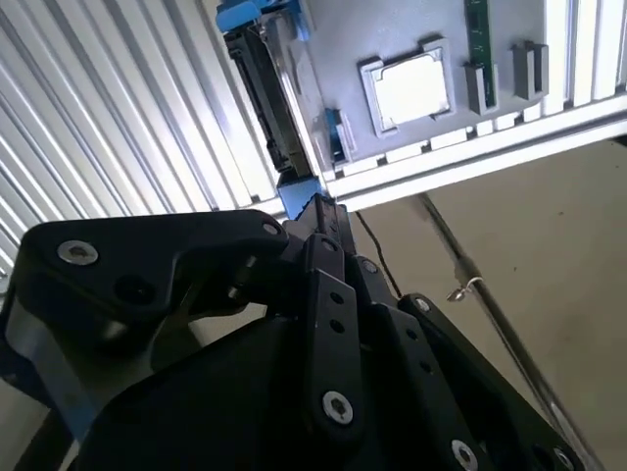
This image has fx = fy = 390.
Q: Camera-to-surface at 496,221 range?
A: 1.273 meters.
Q: What's the depth of the surface at 208,41 in this frame?
A: 0.295 meters.
Q: How far off is the surface at 25,357 from whoever took this picture?
A: 0.075 meters.
Q: Is the surface at 551,149 more in the foreground than the surface at 379,454? Yes or no?
A: No.
Q: For this image, determine the depth of the surface at 459,140.
A: 0.344 meters.
Q: How far does the camera sit from the surface at 168,371?
A: 0.066 meters.
